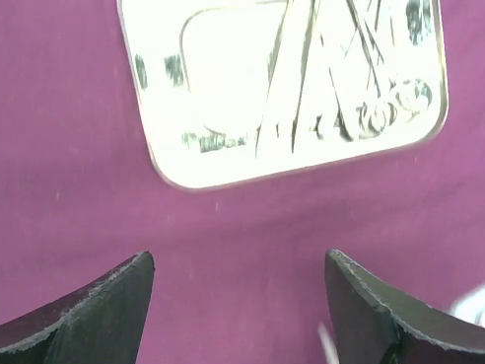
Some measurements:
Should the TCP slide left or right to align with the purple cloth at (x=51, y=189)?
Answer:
Left.
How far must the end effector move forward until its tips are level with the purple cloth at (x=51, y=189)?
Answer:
10.3 centimeters.
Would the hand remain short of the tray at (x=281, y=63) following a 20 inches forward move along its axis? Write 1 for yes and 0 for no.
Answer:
0
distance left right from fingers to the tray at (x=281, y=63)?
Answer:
2.5 centimeters to the right.
